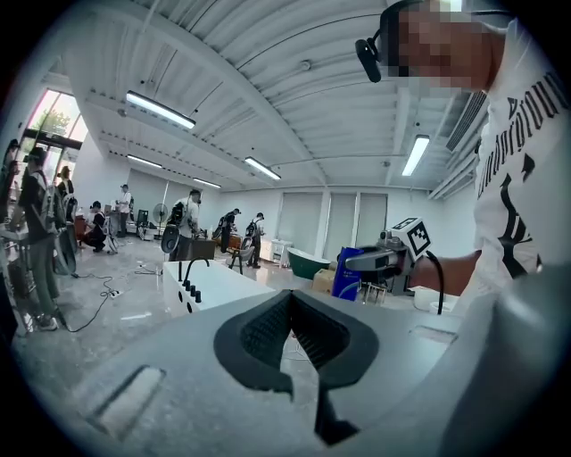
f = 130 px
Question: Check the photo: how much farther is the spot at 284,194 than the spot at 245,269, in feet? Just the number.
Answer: 4.7

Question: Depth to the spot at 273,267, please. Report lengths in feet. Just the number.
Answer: 13.3

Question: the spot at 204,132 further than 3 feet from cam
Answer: Yep

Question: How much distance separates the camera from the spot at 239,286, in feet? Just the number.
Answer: 4.2

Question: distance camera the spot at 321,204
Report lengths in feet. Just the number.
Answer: 13.9

